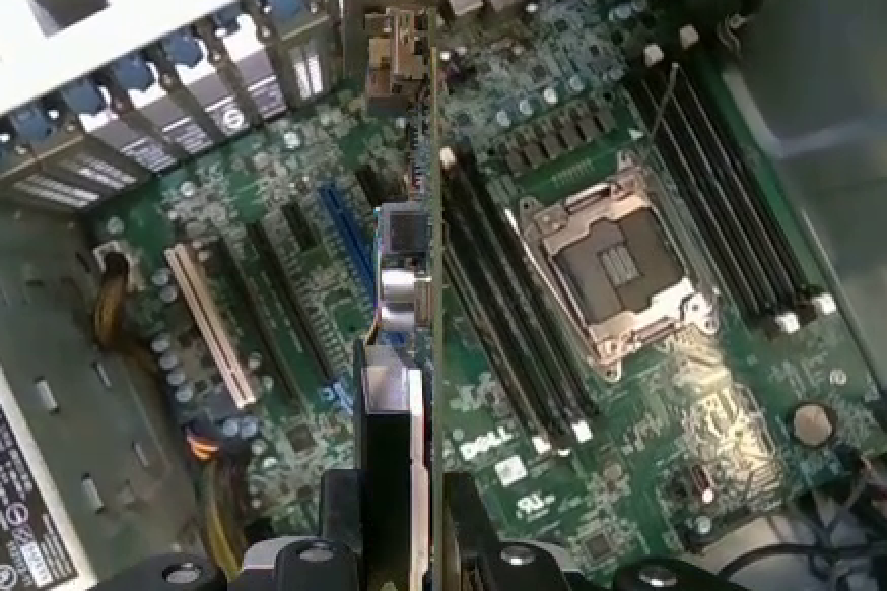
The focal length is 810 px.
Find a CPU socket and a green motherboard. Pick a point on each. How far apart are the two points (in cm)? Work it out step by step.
CPU socket: pixel (599, 246), depth ≈ 40.1 cm
Green motherboard: pixel (691, 453), depth ≈ 39.9 cm
Gap across the image ≈ 11.3 cm
Depth gap = 40.1 - 39.9 = 0.2 cm
Distance = √(gap across the image² + depth gap²) = √(11.3² + 0.2²) = 11.3 cm
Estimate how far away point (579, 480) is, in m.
0.399
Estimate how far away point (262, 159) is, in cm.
40.6
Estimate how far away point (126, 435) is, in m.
0.341
